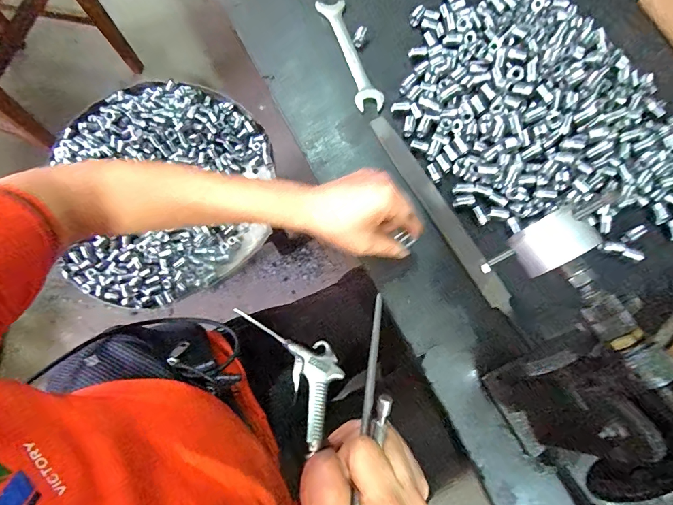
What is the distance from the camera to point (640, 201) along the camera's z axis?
0.424 meters

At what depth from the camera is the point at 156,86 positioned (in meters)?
0.679

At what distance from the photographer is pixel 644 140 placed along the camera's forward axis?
429mm

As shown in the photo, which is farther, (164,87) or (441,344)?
(164,87)

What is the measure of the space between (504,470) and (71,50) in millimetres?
1455

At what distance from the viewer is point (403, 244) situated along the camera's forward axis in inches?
14.80

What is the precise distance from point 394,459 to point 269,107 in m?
1.147

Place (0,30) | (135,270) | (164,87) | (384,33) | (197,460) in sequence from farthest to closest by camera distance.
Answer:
(0,30) > (164,87) > (135,270) > (384,33) > (197,460)

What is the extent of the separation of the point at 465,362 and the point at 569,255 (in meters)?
0.188

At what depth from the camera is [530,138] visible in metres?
0.407

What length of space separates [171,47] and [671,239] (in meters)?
1.558

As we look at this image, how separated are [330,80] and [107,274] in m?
0.443

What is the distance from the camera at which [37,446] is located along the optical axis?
0.207 meters

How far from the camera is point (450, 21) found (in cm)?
47.1

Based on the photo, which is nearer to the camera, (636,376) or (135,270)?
(636,376)

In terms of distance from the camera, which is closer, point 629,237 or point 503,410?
point 503,410

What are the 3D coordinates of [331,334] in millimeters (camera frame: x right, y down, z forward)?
(-8, 111, 515)

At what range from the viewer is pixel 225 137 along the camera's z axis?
0.651m

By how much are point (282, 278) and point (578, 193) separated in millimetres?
737

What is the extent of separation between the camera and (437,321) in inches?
15.67

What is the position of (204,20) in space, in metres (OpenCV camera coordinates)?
(-0.470, -0.825, 1.357)

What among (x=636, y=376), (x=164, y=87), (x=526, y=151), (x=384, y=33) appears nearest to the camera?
(x=636, y=376)

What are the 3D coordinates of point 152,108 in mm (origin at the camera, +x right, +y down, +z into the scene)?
(-311, -242, 642)
